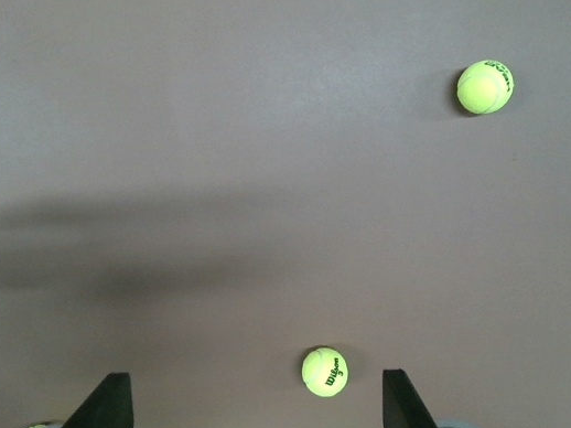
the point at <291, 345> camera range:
657 millimeters
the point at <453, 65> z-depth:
575 millimeters
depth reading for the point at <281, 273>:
632 millimeters
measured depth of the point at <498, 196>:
614 millimeters
